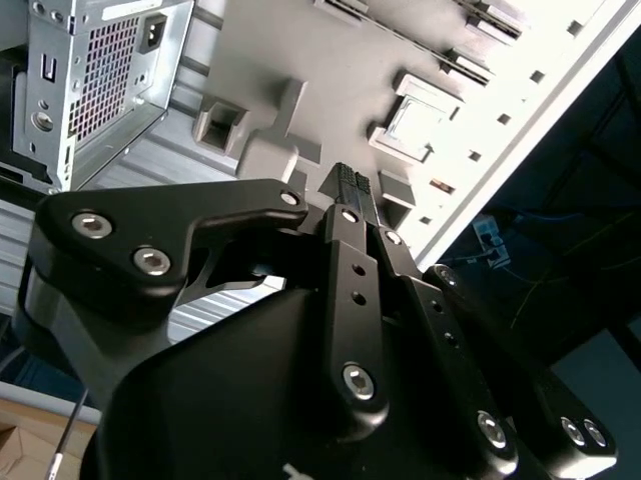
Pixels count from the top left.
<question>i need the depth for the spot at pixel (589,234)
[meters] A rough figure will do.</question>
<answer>The estimated depth of the spot at pixel (589,234) from the camera is 1.36 meters.</answer>
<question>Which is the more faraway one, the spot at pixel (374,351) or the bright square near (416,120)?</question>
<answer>Checking the spot at pixel (374,351) against the bright square near (416,120), the farther from the camera turns out to be the bright square near (416,120).</answer>
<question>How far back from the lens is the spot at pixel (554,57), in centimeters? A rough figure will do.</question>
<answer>The distance between the lens and the spot at pixel (554,57) is 32 centimeters.</answer>
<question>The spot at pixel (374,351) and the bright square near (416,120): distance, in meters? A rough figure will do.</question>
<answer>The real-world distance between the spot at pixel (374,351) and the bright square near (416,120) is approximately 0.29 meters.</answer>
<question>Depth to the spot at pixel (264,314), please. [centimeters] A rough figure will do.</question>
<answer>From where the picture was taken, the spot at pixel (264,314) is about 8 centimeters away.</answer>
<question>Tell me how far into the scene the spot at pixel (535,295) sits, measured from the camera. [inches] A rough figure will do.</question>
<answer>The camera sees the spot at pixel (535,295) at a depth of 60 inches.</answer>
